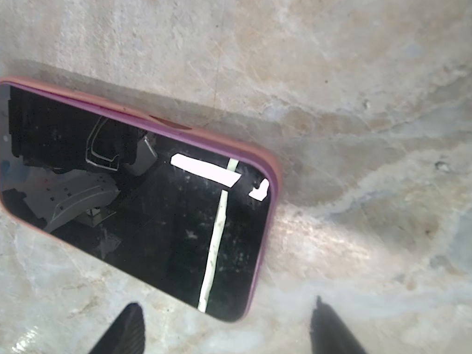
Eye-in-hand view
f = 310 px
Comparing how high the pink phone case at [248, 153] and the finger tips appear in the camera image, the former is higher.
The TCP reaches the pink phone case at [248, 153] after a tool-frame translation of 1.0 cm right, 3.0 cm up and 4.5 cm forward.
